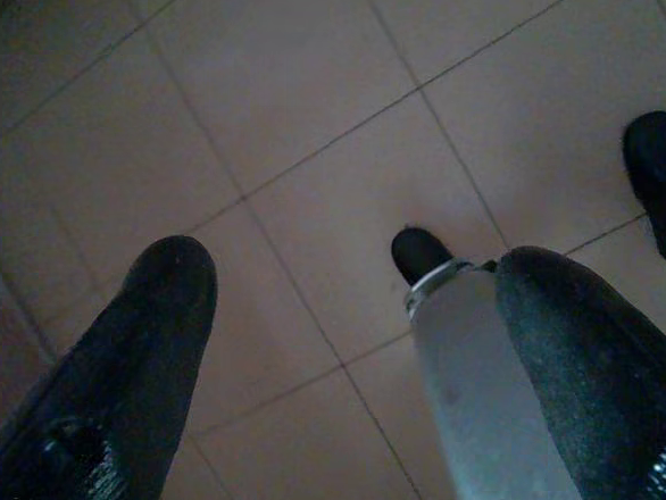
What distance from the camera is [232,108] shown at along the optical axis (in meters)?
0.678

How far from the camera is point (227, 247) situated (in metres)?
0.717

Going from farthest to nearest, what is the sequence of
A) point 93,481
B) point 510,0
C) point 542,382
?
point 510,0 → point 542,382 → point 93,481

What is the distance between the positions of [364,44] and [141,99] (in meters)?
0.354

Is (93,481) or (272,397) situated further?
(272,397)

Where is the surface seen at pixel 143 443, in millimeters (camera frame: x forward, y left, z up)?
(65, 27, -28)

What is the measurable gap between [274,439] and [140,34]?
673mm

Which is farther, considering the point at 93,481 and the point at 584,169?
the point at 584,169

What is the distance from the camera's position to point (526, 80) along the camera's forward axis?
1.911 feet

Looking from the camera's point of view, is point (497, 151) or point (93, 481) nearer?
point (93, 481)

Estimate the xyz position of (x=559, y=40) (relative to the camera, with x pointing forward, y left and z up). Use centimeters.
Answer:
(56.9, -28.4, 26.3)

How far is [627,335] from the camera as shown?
0.218ft

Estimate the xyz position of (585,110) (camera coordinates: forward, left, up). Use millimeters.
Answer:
(572, -319, 176)

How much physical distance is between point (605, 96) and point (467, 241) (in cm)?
24.6

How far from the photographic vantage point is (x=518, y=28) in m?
0.577

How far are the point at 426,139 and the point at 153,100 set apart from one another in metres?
0.420

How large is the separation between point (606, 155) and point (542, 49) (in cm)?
15.6

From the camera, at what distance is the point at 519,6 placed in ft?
1.880

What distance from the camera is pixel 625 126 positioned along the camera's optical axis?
0.567 metres

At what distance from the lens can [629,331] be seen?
0.067 metres

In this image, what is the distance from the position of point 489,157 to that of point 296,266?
0.316 m

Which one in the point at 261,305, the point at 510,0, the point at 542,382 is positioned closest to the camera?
the point at 542,382

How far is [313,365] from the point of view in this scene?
71.2 cm
